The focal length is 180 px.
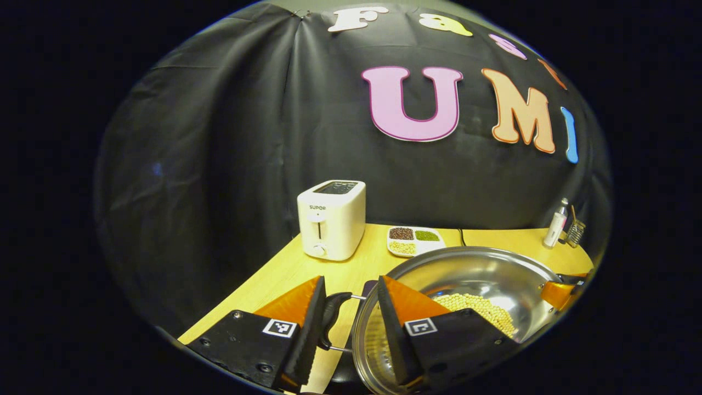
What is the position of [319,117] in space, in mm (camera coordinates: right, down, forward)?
(-102, -307, 503)

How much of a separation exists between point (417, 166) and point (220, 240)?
63.5 centimetres

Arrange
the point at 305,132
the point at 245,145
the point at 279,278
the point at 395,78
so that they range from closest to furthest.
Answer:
1. the point at 279,278
2. the point at 395,78
3. the point at 245,145
4. the point at 305,132

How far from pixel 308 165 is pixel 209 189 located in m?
0.33

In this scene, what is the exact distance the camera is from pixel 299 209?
13.28 inches

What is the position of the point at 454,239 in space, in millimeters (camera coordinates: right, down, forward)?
(297, 127, 427)

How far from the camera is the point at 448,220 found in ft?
1.62

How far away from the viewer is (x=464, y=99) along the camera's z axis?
0.34 metres

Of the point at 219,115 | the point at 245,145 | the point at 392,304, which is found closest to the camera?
the point at 392,304

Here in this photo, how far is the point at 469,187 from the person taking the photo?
1.431ft

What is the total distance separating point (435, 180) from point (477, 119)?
25.8cm

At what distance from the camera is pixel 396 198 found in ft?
1.72

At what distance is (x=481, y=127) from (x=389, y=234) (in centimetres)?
44.7

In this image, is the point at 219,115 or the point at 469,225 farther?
the point at 469,225

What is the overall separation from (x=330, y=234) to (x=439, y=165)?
36.4 centimetres

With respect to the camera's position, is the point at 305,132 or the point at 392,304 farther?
the point at 305,132

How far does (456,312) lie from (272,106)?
682 millimetres

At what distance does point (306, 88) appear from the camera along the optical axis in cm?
47.3

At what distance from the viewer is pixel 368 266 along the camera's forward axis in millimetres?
343

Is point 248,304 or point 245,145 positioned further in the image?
point 245,145

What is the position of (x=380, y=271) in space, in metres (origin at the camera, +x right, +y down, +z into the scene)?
(0.060, 0.165, 0.326)

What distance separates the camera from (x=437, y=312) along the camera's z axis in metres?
0.07

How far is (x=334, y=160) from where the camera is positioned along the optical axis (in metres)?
0.54
